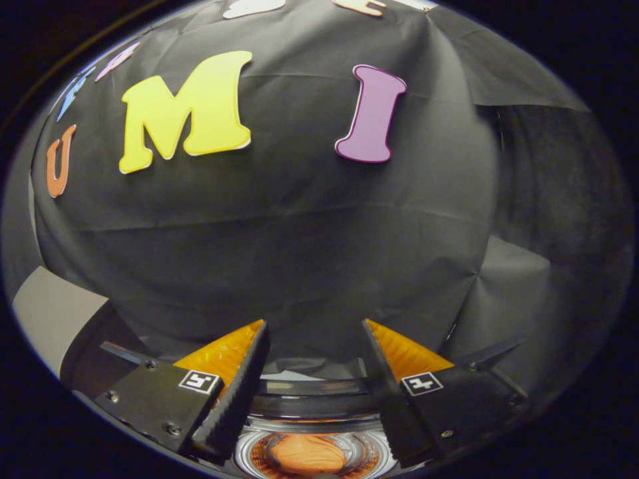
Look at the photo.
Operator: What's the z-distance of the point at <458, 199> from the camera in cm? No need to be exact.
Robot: It's about 43 centimetres away.
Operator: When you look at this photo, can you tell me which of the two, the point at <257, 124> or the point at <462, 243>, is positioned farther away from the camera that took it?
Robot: The point at <462, 243> lies farther out.
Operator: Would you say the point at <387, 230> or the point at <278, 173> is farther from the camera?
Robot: The point at <387, 230> is farther.
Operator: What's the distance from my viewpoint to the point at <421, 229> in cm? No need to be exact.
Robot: The depth is 47 centimetres.
